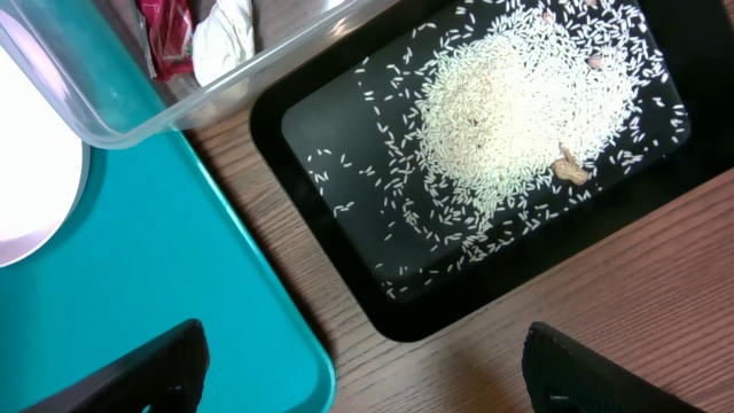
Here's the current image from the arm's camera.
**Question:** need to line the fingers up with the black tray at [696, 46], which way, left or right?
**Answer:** Right.

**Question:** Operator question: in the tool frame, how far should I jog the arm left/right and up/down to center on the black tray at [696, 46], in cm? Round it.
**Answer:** Right 21 centimetres, up 7 centimetres.

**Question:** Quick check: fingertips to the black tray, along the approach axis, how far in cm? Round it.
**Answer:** 18 centimetres.

